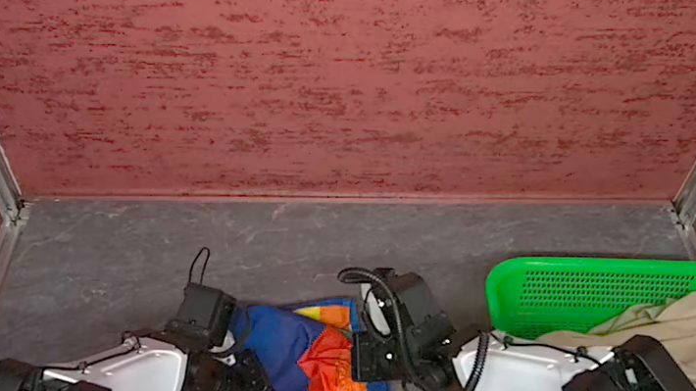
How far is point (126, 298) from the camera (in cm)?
111.8
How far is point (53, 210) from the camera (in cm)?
123.0
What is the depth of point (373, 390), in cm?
96.4
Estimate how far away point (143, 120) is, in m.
1.138
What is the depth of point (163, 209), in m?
1.225
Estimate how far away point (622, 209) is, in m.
1.249
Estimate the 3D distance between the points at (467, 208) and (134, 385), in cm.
77.1
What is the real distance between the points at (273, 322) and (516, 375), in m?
0.414
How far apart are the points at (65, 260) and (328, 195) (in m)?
0.461
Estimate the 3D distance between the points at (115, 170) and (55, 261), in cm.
19.0
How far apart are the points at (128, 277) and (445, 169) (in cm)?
55.8
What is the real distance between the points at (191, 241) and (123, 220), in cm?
13.1
